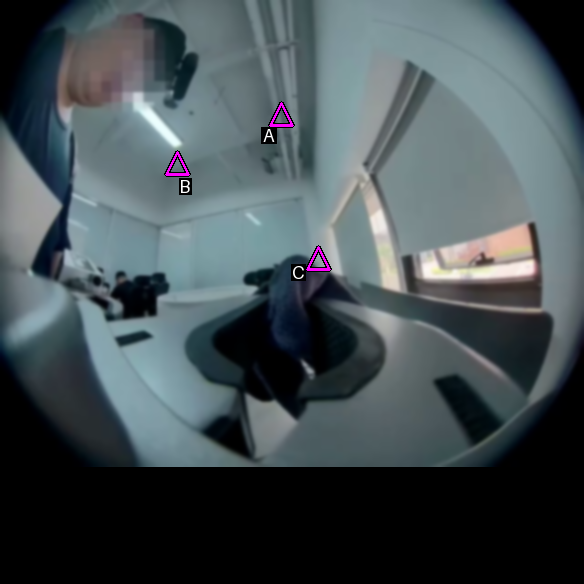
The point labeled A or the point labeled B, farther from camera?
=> The point labeled B.
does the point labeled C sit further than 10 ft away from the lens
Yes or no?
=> No.
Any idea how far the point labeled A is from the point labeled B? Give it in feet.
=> Roughly 10.6 ft.
